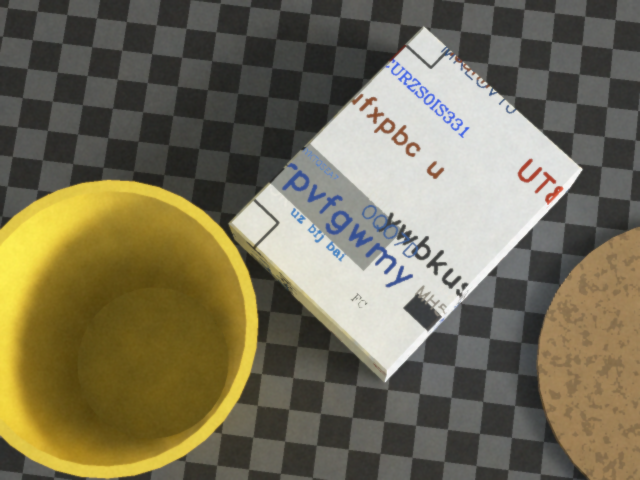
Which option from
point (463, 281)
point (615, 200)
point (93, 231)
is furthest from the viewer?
point (615, 200)

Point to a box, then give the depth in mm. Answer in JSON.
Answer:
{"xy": [404, 202], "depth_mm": 443}

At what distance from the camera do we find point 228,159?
1.561 feet

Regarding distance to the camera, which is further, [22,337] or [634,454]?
[634,454]

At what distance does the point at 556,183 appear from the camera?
0.443 meters

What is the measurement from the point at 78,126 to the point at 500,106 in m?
0.140

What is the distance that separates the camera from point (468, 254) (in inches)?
17.29

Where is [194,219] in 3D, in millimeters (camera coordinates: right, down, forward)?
(-33, -5, 378)

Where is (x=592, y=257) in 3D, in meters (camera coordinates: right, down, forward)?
(0.088, 0.006, 0.463)

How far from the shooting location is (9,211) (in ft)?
1.554

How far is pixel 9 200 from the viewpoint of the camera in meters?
0.474

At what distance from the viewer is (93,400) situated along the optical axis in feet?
1.501

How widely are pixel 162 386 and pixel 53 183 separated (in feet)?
0.255

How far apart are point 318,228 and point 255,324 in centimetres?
7.6

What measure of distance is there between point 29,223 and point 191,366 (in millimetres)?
97

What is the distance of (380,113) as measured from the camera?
0.448 m

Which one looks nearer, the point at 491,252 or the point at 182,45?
the point at 491,252

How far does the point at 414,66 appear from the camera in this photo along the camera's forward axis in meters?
0.451
